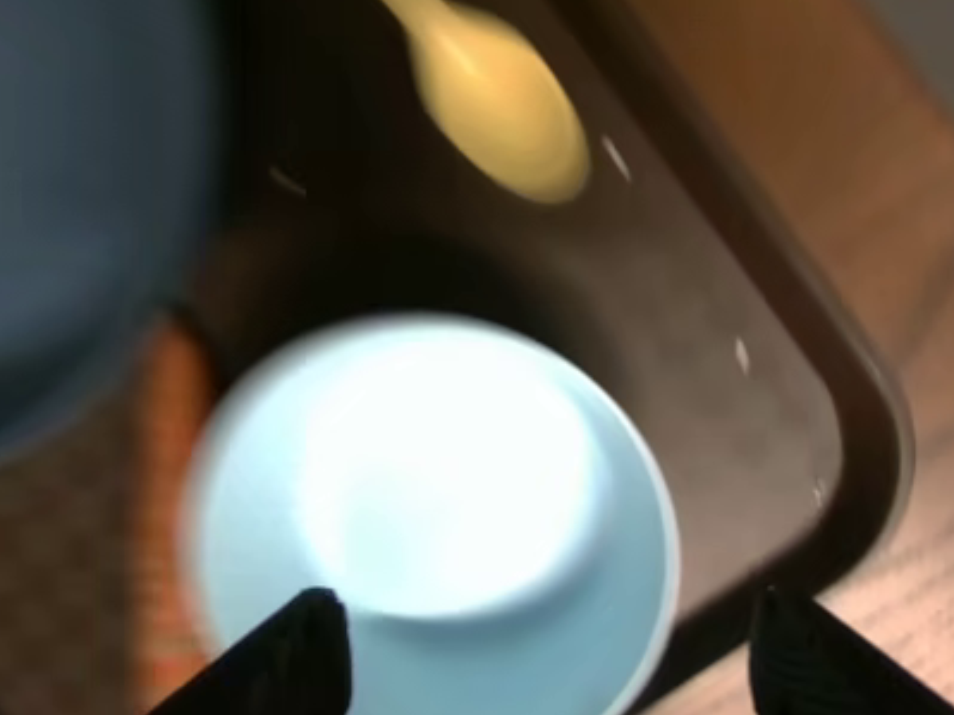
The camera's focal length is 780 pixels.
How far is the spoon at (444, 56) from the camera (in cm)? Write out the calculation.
True span ≈ 2.6 cm
Opposite edges: (417, 77), (495, 18)
Span in the image = √((495 - 417)² + (77 - 18)²) = 98 px
Depth = focal length · true span / span in the image = 780 · 2.6 / 98 = 20.7 cm
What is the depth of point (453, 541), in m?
0.23
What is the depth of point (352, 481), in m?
0.23
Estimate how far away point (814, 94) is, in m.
0.21
